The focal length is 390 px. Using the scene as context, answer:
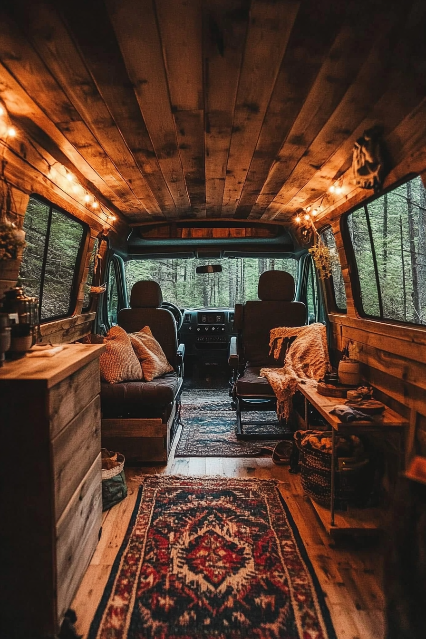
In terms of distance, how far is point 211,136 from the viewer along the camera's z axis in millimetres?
2355

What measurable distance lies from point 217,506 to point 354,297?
1941mm

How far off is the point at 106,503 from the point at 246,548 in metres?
0.98

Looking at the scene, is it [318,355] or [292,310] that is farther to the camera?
[292,310]

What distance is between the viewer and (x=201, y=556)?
212 cm

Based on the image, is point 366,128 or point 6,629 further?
point 366,128

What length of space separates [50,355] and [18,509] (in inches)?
26.2

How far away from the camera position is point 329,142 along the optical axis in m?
2.39

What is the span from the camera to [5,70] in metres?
1.64

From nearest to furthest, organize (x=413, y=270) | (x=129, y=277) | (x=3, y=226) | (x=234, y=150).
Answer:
1. (x=3, y=226)
2. (x=234, y=150)
3. (x=413, y=270)
4. (x=129, y=277)

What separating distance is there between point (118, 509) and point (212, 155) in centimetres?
245

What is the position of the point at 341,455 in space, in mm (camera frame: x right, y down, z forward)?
(821, 869, 2518)

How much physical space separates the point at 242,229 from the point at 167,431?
3.25 m

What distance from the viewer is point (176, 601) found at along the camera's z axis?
1.80 m

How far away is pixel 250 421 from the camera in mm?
4352

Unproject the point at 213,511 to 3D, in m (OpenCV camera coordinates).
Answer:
(0.00, 1.25, 2.55)

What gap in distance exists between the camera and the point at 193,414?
4715mm

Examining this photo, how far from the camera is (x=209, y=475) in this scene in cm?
307

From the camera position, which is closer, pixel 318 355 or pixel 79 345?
pixel 79 345

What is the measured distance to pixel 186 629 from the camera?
5.41ft

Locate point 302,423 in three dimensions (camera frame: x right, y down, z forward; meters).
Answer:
(0.81, 0.94, 3.54)

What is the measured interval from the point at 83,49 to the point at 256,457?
309 centimetres

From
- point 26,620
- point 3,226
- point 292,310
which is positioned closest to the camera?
point 26,620
